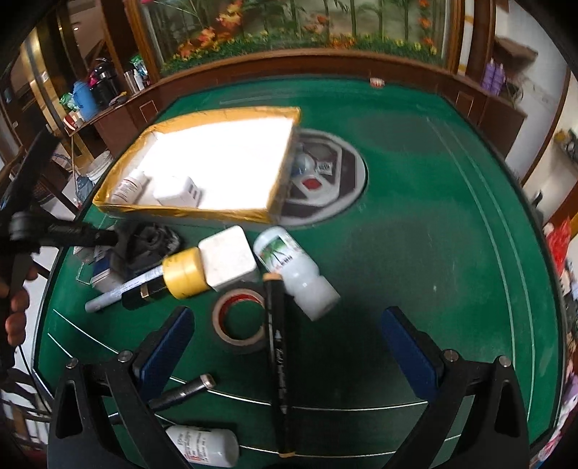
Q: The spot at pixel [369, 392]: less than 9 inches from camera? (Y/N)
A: Y
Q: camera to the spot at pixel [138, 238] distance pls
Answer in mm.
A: 219 millimetres
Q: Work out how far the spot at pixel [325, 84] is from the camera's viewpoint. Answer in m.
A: 0.446 metres
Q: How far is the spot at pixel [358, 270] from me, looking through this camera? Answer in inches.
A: 7.6 inches
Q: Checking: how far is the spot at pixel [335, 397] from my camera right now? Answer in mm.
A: 138 millimetres
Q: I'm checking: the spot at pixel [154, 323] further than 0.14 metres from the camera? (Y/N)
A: Y
